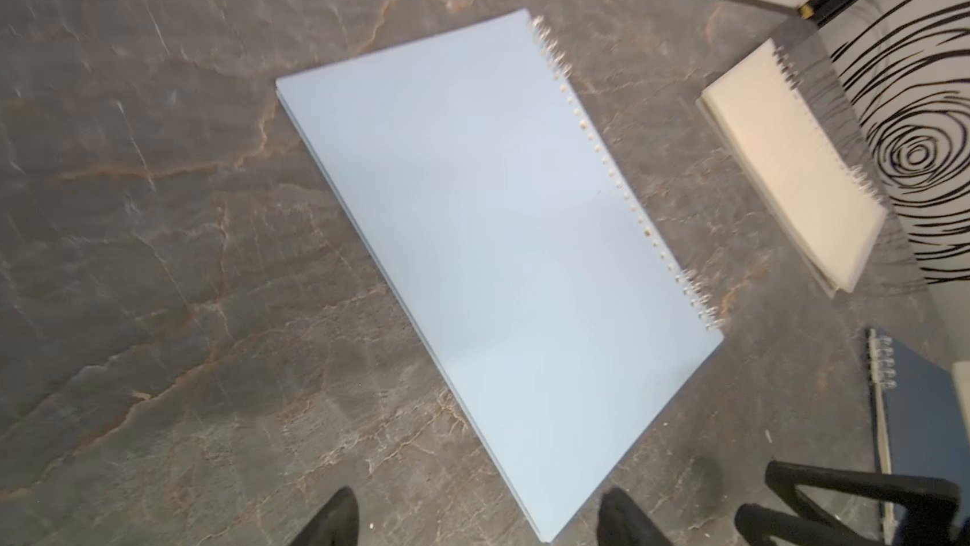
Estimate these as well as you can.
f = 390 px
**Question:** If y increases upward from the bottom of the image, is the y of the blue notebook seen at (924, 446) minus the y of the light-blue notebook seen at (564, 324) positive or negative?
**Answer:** Negative

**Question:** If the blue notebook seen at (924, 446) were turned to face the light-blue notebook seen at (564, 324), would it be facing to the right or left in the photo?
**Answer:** Left

